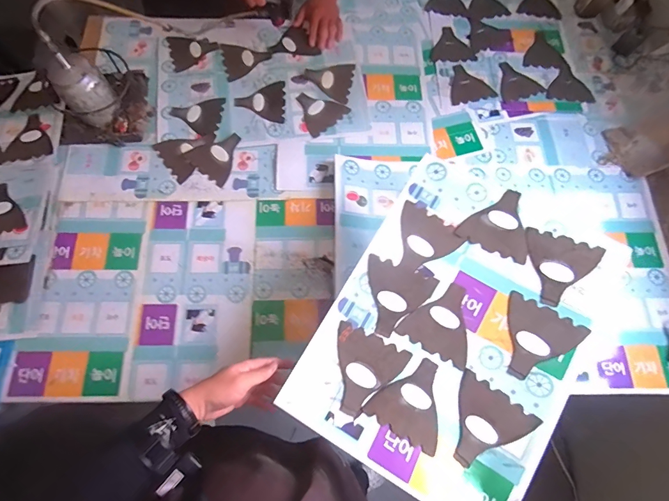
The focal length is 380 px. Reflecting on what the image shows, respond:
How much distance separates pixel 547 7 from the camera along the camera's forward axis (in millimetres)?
1061

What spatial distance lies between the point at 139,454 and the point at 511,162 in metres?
0.919

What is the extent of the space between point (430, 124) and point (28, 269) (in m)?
0.935

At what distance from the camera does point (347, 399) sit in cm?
56.2

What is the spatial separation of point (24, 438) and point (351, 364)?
630 millimetres

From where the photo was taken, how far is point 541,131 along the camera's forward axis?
0.941 metres

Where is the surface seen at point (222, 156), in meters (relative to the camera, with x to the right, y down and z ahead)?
(-0.266, -0.220, 0.876)

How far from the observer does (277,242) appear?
816 mm

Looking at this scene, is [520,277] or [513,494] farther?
[520,277]

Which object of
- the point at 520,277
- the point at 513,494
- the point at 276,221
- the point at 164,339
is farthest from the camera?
the point at 276,221

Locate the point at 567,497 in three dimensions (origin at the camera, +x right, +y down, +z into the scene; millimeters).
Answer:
(784, 835, 1308)

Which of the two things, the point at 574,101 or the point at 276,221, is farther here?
the point at 574,101

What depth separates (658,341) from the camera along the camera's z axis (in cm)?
77.2

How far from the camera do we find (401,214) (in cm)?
67.5

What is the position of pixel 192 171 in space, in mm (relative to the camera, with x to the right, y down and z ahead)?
(-333, -184, 865)

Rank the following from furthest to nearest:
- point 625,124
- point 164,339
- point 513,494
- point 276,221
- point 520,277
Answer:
point 625,124
point 276,221
point 164,339
point 520,277
point 513,494

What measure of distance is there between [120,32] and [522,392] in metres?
1.267

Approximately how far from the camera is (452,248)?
0.663m

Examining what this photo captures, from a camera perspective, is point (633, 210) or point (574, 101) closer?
point (633, 210)

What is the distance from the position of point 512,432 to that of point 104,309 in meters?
0.774

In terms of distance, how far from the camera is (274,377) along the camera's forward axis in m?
0.589

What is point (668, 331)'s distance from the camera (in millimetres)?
773

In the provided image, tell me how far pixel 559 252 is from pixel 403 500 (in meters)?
1.015
